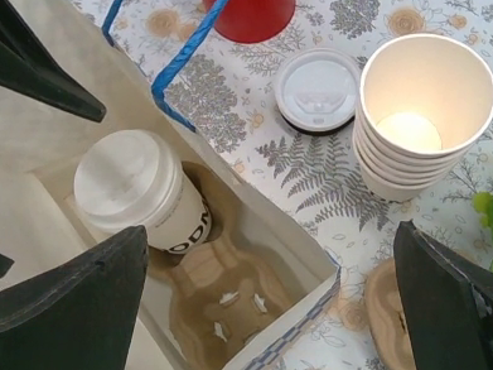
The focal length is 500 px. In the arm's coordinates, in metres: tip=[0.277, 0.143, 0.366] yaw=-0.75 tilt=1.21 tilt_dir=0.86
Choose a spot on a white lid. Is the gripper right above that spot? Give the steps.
White lid: at (318, 82)
Where the gripper would land: (314, 314)
Error right in the image ≈ 0.010 m
Error up in the image ≈ 0.231 m
Image right, in the arm's axes = (cos(yaw), sin(yaw)) = (cos(-0.75), sin(-0.75)) = (0.732, -0.682)
Image up, in the arm's axes = (-sin(yaw), cos(yaw)) = (0.682, 0.732)
Move = error right × image right + error up × image up = 0.010 × (0.732, -0.682) + 0.231 × (0.682, 0.732) = (0.165, 0.162) m
Target = tip + move = (0.277, 0.143) + (0.165, 0.162) = (0.442, 0.305) m
Distance to move = √(0.165² + 0.162²) = 0.231 m
Lined up (within 0.02 m)? 0.231 ≥ 0.02, so no
